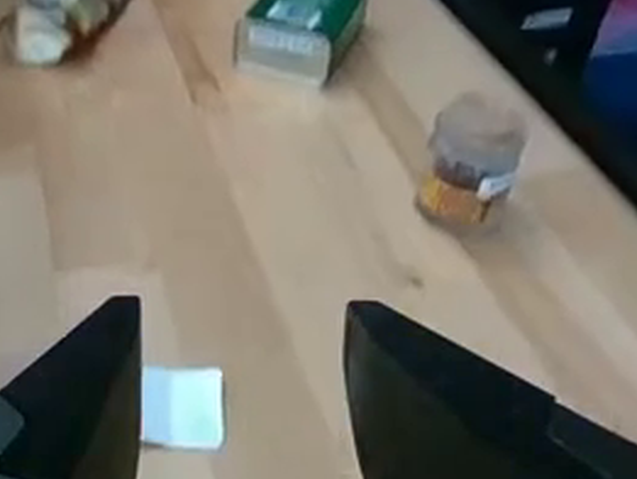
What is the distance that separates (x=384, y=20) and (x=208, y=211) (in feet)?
0.708

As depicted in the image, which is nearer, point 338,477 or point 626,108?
point 338,477

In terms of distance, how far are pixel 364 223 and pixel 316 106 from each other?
0.096m

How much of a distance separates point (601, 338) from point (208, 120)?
223 millimetres

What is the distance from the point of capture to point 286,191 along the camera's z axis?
1.344 feet

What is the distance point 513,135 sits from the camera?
1.215 ft

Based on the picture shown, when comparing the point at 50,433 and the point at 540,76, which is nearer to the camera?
the point at 50,433

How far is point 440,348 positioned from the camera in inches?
3.65

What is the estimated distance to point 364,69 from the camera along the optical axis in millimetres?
492

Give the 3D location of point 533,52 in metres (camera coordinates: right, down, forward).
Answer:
(0.128, -0.115, 0.514)

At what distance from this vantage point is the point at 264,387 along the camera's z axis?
1.074 ft

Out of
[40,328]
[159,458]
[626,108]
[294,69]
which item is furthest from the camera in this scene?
[626,108]

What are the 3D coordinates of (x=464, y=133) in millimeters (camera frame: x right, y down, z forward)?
(63, -48, 369)

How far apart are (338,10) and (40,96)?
186 mm

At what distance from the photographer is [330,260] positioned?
380 mm

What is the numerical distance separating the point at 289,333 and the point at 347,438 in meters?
0.053

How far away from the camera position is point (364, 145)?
442mm

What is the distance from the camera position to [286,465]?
30.6 cm

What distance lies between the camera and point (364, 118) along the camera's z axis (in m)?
0.458

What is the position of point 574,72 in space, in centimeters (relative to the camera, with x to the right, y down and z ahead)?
(23.8, -16.1, 81.2)

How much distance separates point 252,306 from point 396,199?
103mm

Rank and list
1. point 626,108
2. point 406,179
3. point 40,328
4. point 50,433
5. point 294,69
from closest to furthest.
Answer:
1. point 50,433
2. point 40,328
3. point 406,179
4. point 294,69
5. point 626,108

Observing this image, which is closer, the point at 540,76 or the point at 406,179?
the point at 406,179
